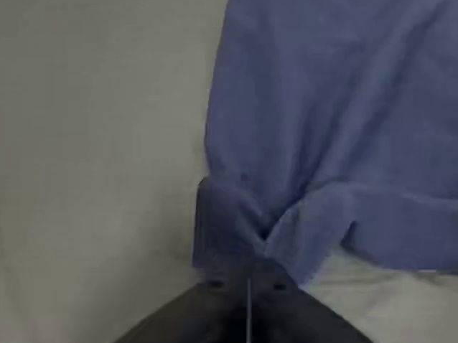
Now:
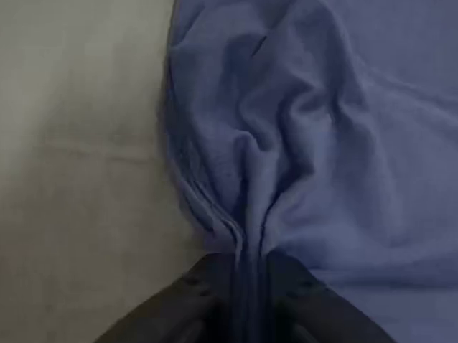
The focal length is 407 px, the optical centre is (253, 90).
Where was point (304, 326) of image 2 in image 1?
on the gripper
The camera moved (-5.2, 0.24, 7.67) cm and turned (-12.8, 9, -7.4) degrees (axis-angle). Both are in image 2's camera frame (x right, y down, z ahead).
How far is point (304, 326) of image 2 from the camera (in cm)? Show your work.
In image 1: it moves with the camera, so can't triangulate
Depth by eye ≈ 7.3 cm
